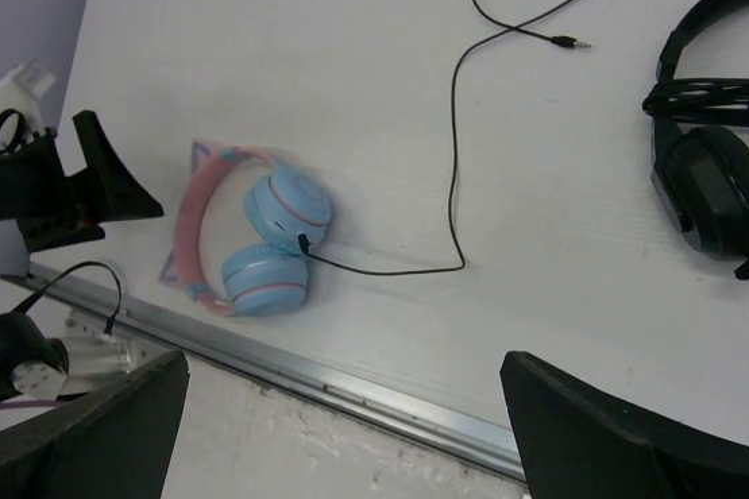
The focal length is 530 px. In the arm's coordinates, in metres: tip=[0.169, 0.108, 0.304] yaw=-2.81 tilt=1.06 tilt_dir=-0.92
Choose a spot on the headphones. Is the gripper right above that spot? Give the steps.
Headphones: at (710, 180)
Where the gripper would land: (542, 350)
Error right in the image ≈ 0.115 m
Error up in the image ≈ 0.102 m
Image right, in the arm's axes = (cos(yaw), sin(yaw)) = (cos(-2.81), sin(-2.81)) = (-0.946, -0.326)
Image up, in the arm's axes = (-sin(yaw), cos(yaw)) = (0.326, -0.946)
Move = error right × image right + error up × image up = 0.115 × (-0.946, -0.326) + 0.102 × (0.326, -0.946) = (-0.076, -0.134) m
Goal = tip + move = (0.169, 0.108) + (-0.076, -0.134) = (0.093, -0.026) m
Distance to move = √((-0.076)² + (-0.134)²) = 0.154 m
Lined up (within 0.02 m)? 0.154 ≥ 0.02, so no
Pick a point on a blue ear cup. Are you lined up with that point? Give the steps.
Blue ear cup: at (263, 277)
Where the gripper would land: (542, 350)
Error right in the image ≈ -0.228 m
Error up in the image ≈ 0.069 m
Image right, in the arm's axes = (cos(yaw), sin(yaw)) = (cos(-2.81), sin(-2.81)) = (-0.946, -0.326)
Image up, in the arm's axes = (-sin(yaw), cos(yaw)) = (0.326, -0.946)
Move = error right × image right + error up × image up = -0.228 × (-0.946, -0.326) + 0.069 × (0.326, -0.946) = (0.238, 0.009) m
Goal = tip + move = (0.169, 0.108) + (0.238, 0.009) = (0.407, 0.117) m
Distance to move = √(0.238² + 0.009²) = 0.238 m
Lined up (within 0.02 m)? 0.238 ≥ 0.02, so no
